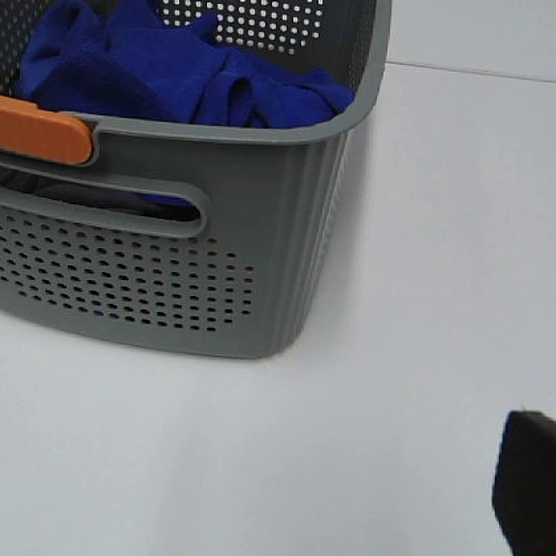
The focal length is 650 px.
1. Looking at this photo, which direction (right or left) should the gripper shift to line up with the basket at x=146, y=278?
left
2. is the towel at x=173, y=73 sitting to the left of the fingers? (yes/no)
yes
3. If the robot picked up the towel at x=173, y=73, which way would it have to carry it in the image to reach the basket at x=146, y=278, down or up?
down
